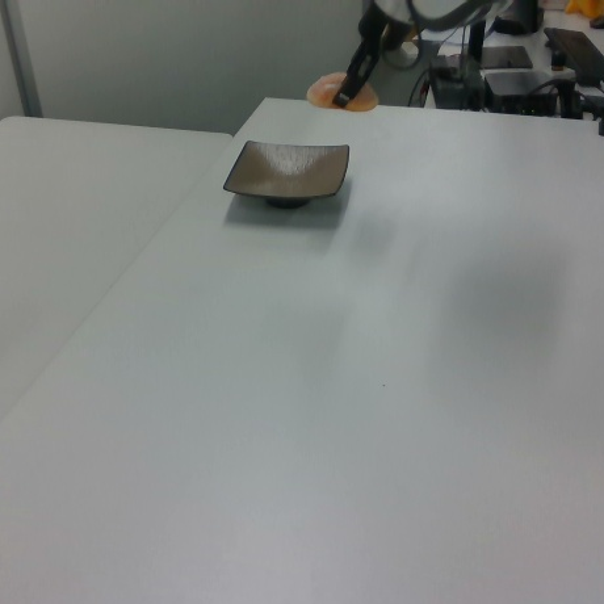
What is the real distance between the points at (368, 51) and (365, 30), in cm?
3.1
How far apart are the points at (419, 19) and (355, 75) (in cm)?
18.1
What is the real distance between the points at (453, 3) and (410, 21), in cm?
16.6
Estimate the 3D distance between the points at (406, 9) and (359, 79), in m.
0.123
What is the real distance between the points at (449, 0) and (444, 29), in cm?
4.3
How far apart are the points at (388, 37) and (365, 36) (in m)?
0.035
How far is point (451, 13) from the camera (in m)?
1.029
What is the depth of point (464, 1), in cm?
101.4
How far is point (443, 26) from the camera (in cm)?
105.1
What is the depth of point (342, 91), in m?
1.310
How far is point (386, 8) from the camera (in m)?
1.173
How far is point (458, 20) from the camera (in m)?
1.035
